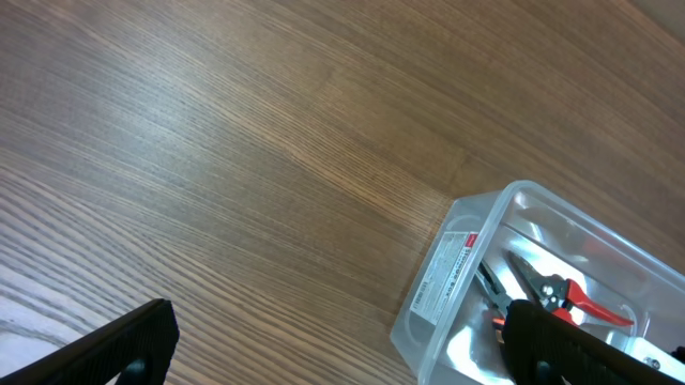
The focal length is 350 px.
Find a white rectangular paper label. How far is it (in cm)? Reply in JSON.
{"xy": [457, 241], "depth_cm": 29.5}
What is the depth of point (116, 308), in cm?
29.1
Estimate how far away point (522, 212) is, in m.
0.37
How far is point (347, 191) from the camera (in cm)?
33.8
